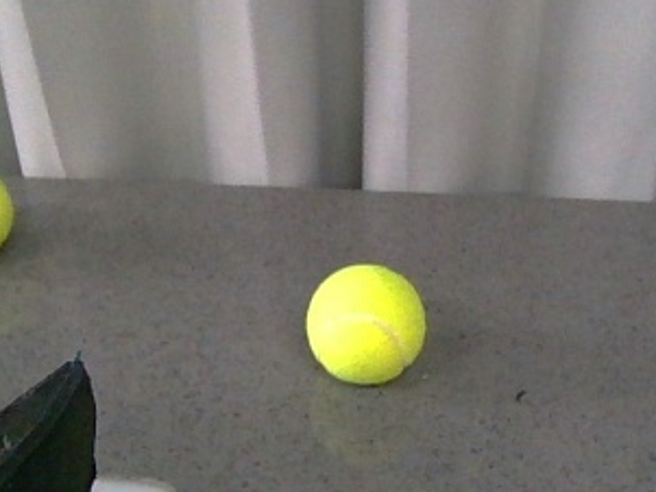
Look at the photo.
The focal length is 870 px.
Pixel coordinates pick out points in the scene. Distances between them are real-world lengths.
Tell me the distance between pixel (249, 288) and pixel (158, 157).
About 20.0 cm.
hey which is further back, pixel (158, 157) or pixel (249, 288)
Pixel (158, 157).
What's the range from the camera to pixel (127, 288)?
About 59.0 cm.
